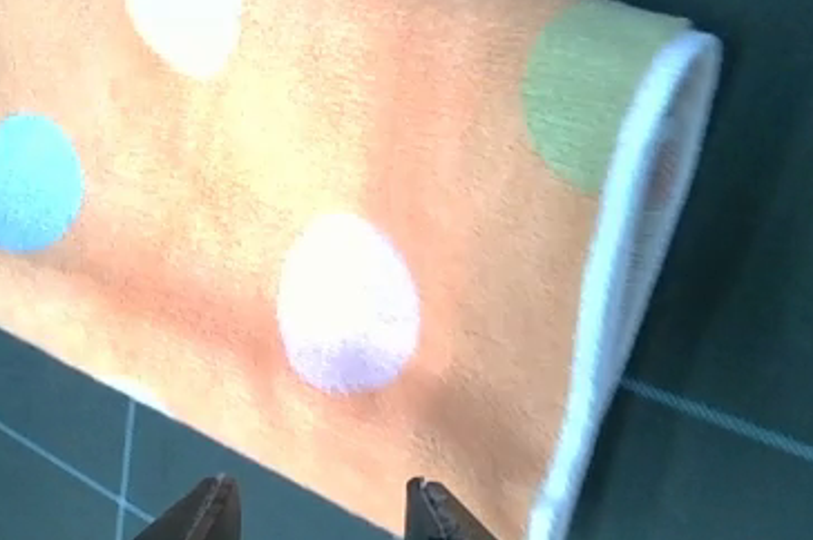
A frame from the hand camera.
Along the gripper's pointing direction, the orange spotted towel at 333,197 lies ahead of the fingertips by 8.8 centimetres.
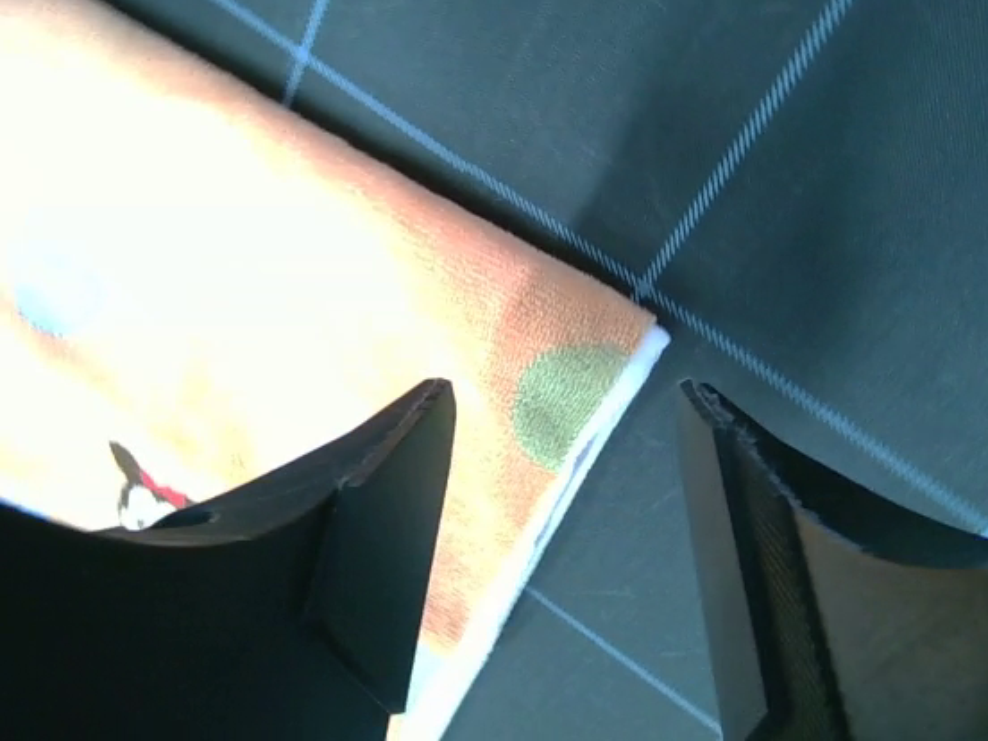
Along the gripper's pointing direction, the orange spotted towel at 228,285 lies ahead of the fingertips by 5.8 centimetres.
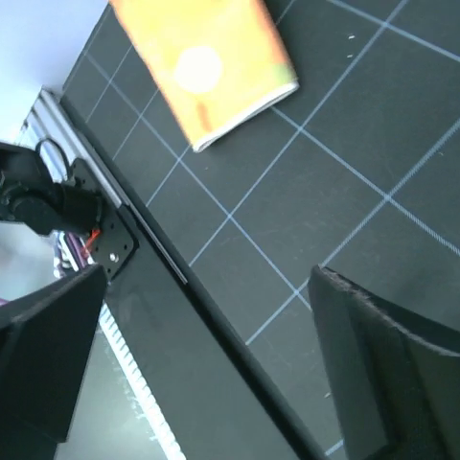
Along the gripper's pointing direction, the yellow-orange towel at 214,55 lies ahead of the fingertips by 29.0 centimetres.
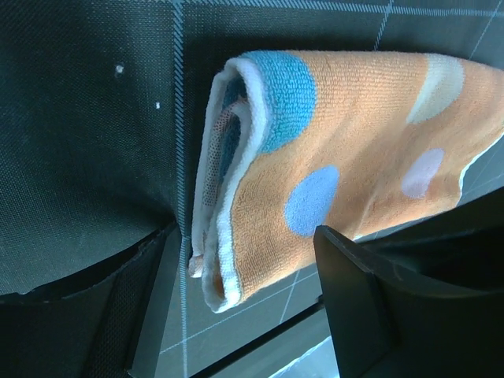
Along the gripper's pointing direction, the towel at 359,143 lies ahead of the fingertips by 3.9 centimetres.
